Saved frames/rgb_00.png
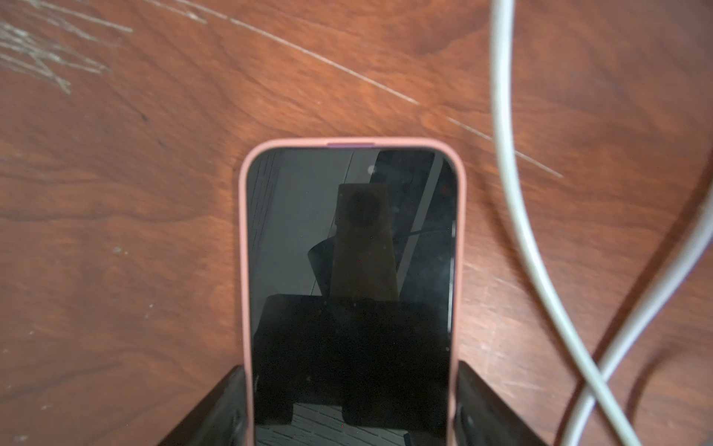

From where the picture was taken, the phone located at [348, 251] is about 8.7cm away.
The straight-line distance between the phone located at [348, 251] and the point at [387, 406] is 5.4cm.
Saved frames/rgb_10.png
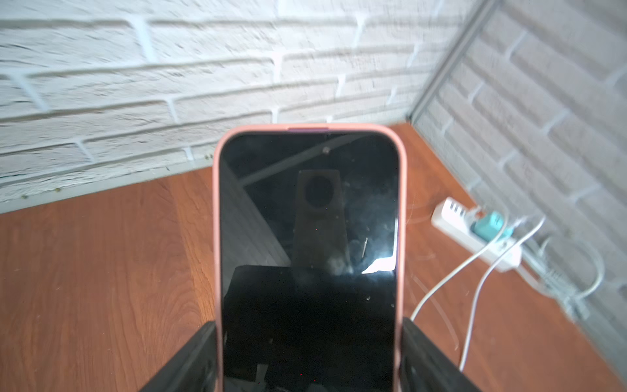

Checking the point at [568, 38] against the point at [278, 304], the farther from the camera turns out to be the point at [568, 38].
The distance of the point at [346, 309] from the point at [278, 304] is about 2.5cm.
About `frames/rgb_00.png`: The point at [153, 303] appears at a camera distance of 9.8cm.
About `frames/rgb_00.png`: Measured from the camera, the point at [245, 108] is 9.0cm away.
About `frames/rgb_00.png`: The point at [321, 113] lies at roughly 8.9cm from the camera.
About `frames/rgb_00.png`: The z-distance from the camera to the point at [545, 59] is 8.4cm.
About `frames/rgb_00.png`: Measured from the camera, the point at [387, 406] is 8.9cm away.
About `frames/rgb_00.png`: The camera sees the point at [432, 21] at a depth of 8.5cm.
